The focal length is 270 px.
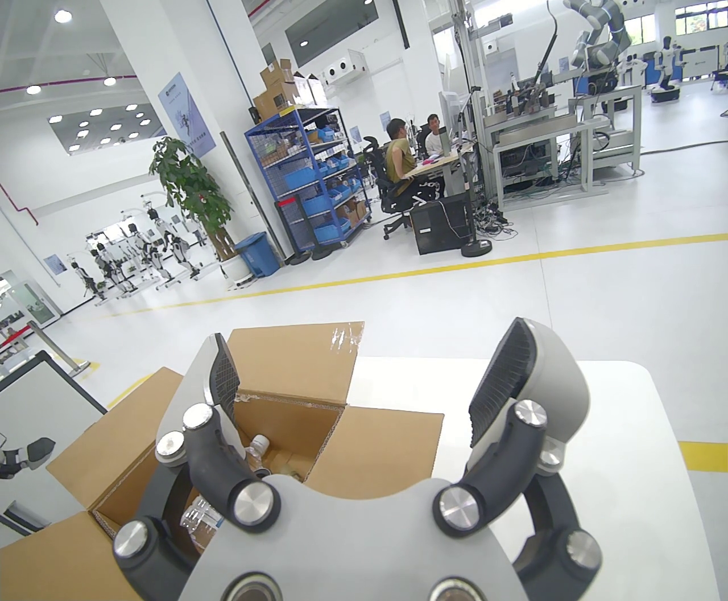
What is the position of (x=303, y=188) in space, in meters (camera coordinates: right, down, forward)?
(-0.685, -1.424, 3.511)

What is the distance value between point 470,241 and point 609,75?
2362 millimetres

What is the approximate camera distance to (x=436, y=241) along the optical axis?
2601 millimetres

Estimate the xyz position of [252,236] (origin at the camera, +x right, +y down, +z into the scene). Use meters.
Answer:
(-1.415, -0.841, 3.697)

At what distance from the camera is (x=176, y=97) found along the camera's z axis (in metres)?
3.087

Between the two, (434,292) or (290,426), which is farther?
(434,292)

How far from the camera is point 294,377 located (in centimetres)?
39.4

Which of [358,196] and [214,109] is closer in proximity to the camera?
[214,109]

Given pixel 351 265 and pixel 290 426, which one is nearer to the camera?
pixel 290 426

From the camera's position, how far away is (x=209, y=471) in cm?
7.0

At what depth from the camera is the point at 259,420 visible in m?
0.462

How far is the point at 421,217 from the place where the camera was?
256.9 centimetres

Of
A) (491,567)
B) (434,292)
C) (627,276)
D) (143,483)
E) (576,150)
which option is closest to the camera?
(491,567)

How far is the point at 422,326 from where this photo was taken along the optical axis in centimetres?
172.1

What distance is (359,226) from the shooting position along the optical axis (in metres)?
4.272

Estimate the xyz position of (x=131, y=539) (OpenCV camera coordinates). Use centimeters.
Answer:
(-5.5, 5.8, 6.2)

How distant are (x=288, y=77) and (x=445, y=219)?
101.91 inches

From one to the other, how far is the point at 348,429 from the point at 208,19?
4.813m

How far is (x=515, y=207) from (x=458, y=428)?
294.7cm

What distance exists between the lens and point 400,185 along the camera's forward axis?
3.155 m

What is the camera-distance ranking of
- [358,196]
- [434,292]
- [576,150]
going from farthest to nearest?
[358,196], [576,150], [434,292]

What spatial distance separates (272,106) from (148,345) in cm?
306.9

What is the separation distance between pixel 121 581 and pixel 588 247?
7.906 ft
